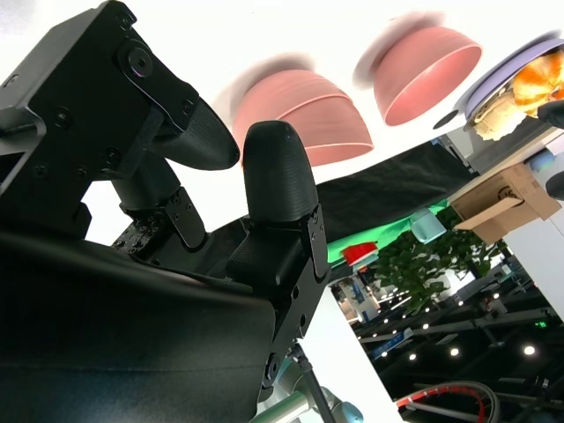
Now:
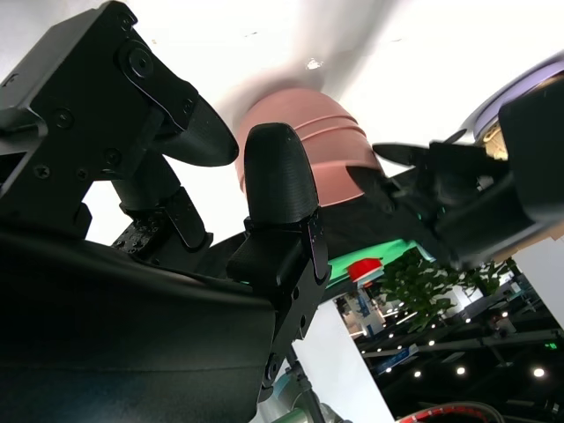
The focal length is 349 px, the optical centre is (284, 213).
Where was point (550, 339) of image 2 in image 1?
[540, 318]
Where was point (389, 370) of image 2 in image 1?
[384, 354]
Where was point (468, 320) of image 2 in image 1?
[461, 303]
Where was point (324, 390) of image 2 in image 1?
[323, 375]
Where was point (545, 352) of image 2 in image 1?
[535, 331]
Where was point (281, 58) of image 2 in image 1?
[278, 38]
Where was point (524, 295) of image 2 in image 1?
[515, 276]
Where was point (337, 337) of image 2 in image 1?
[336, 322]
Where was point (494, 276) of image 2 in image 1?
[486, 258]
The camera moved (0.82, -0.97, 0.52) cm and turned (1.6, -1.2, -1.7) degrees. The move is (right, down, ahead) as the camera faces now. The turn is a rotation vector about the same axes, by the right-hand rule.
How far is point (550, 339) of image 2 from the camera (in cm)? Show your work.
Same point in image 1: (540, 318)
Lens distortion: small
With the camera's turn undone = (540, 318) rotated by (-1.6, 1.2, 1.7) degrees = (550, 338)
Disparity in y = 338 - 339 = -1 px, too small to triangulate
Estimated depth ~ 378.5 cm
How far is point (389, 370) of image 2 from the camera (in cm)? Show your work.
Same point in image 1: (384, 354)
Lens distortion: small
With the camera's turn undone = (384, 354) rotated by (-1.6, 1.2, 1.7) degrees = (389, 369)
Disparity in y = 369 - 370 = -1 px, too small to triangulate
Estimated depth ~ 511.7 cm
